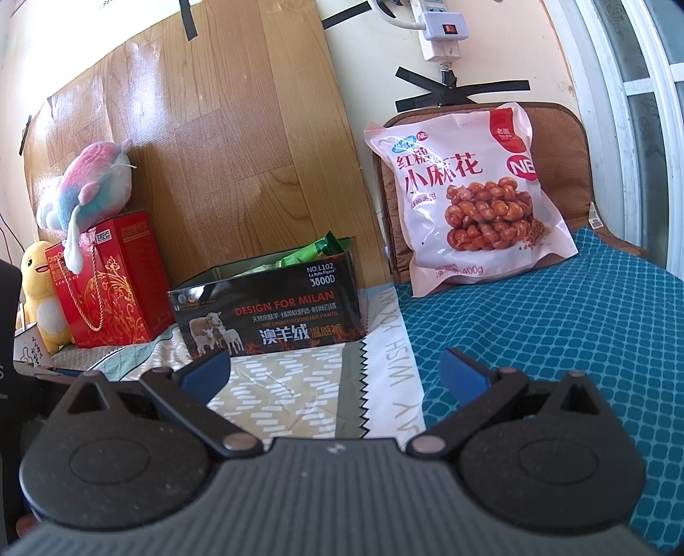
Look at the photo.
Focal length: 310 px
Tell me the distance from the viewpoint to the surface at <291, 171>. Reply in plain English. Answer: Depth: 0.425 meters.
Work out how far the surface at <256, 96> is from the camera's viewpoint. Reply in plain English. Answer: About 0.396 meters.
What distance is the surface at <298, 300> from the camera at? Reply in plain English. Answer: 0.290 meters or so.
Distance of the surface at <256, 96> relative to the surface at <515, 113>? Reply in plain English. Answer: Roughly 0.367 meters in a straight line.
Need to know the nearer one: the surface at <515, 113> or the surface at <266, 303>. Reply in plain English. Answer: The surface at <266, 303> sits closer.
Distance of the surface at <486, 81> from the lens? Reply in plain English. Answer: Depth: 0.376 meters.
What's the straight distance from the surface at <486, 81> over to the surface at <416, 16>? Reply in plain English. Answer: Somewhere around 0.143 meters.
